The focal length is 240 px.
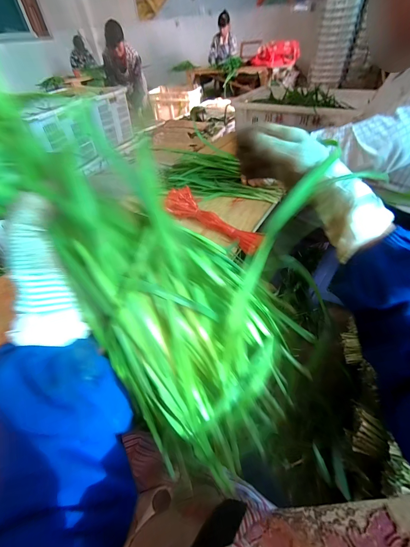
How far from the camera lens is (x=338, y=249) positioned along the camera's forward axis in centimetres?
28.8

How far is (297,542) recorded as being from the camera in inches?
7.78

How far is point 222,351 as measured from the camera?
24.0 centimetres

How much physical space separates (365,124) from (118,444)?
72.0 centimetres

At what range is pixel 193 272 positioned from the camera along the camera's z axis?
0.240 metres

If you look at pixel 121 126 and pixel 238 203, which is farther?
pixel 121 126

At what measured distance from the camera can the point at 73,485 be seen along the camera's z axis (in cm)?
19.8

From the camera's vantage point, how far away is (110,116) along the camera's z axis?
1914 mm

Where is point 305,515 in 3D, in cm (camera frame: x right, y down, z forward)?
(9.3, 22.3, 22.2)

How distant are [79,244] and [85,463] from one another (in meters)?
0.188

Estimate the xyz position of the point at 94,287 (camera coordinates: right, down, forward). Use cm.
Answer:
(-9.4, 1.2, 20.5)

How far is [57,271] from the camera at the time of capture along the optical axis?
212 millimetres

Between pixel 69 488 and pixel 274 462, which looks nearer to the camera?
pixel 69 488

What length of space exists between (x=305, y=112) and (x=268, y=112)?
193mm

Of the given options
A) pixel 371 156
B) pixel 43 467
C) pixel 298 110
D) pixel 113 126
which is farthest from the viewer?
pixel 113 126

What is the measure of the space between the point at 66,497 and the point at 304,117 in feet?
4.630

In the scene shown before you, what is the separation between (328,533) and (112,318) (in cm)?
24.7

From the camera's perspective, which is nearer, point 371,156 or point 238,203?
point 371,156

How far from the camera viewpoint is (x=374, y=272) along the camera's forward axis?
0.246 metres

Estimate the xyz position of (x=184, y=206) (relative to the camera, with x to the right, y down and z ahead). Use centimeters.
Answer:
(-5.8, -19.0, 68.0)

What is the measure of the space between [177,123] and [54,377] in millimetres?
2414

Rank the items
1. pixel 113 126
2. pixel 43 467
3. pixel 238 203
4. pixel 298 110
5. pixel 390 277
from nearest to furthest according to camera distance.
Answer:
1. pixel 43 467
2. pixel 390 277
3. pixel 238 203
4. pixel 298 110
5. pixel 113 126

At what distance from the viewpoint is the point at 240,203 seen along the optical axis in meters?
0.752
